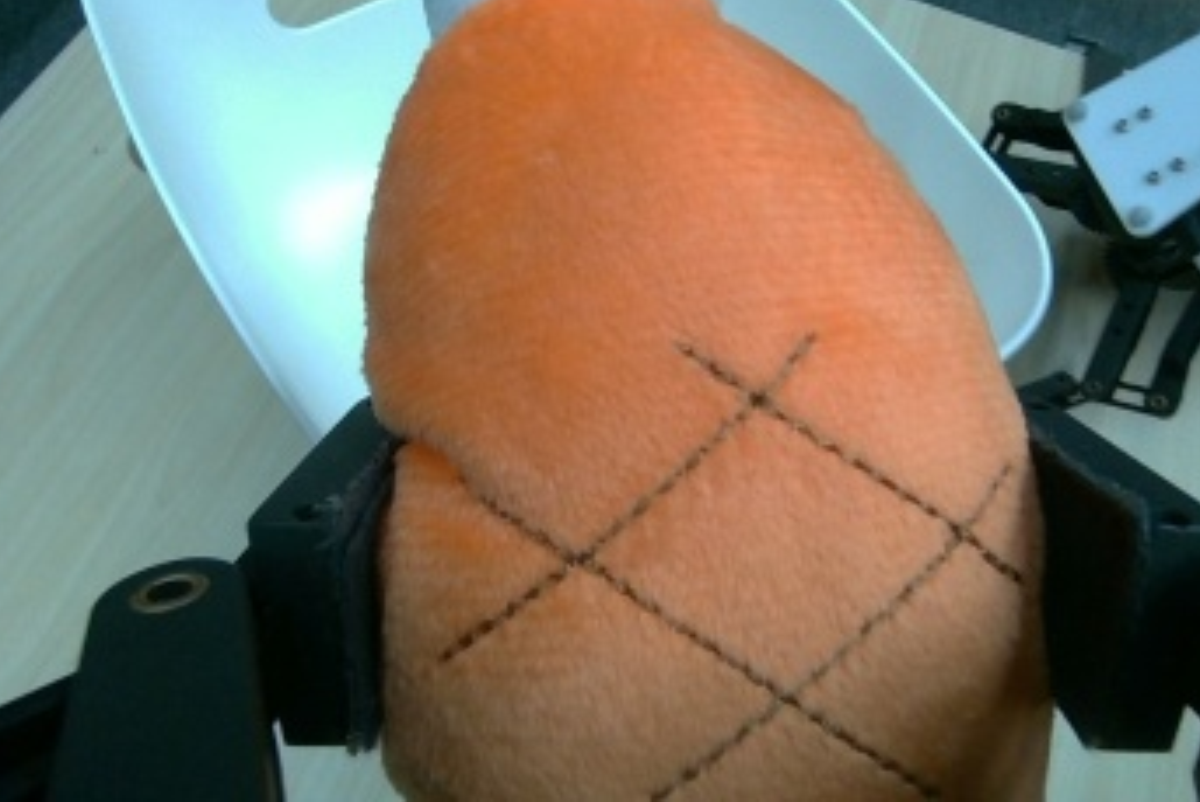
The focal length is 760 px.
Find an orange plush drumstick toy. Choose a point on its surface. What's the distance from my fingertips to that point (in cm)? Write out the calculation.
Where the fingertips would meet: at (694, 432), depth ≈ 11.4 cm
Orange plush drumstick toy: at (676, 418), depth ≈ 5.9 cm
Ahead = object depth - fingertip depth = 5.9 - 11.4 = -5.5 cm
Right of the fingertips ≈ -0.6 cm
Down from the fingertips ≈ -0.5 cm
Total distance = √(ahead² + right² + down²) = √((-5.5)² + (-0.6)² + (-0.5)²) = 5.6 cm
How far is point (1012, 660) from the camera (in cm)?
6.7
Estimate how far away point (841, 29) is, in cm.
22.5
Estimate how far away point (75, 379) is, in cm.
32.2
